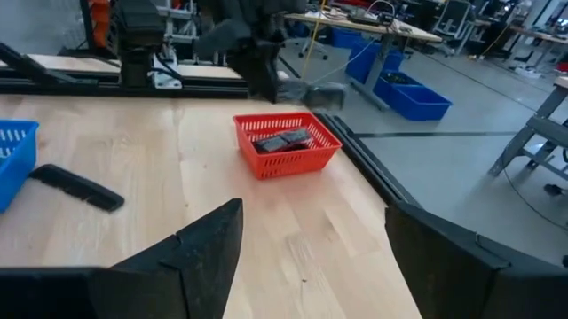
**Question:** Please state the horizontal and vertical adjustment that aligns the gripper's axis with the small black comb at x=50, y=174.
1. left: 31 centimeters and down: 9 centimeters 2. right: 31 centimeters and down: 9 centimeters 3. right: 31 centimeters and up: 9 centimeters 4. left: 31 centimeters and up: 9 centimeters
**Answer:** 1.

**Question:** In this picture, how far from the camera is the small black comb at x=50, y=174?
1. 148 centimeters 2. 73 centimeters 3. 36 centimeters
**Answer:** 3.

